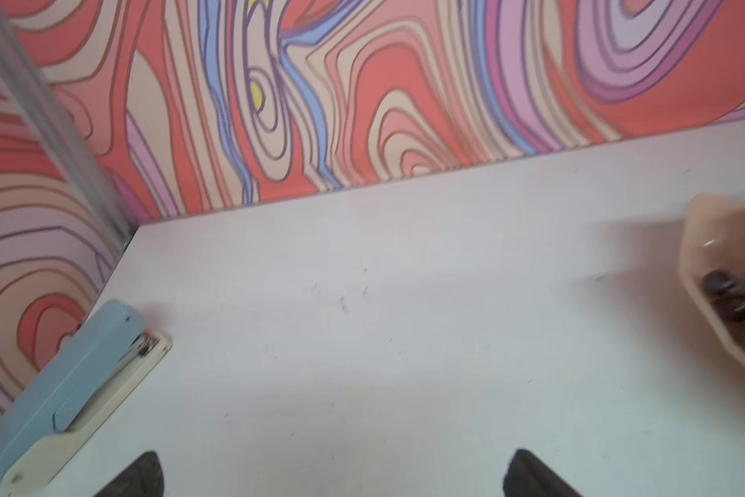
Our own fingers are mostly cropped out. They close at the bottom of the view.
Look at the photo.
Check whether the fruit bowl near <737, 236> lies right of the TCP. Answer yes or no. Yes
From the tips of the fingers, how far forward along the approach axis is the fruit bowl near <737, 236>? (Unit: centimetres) 20.9
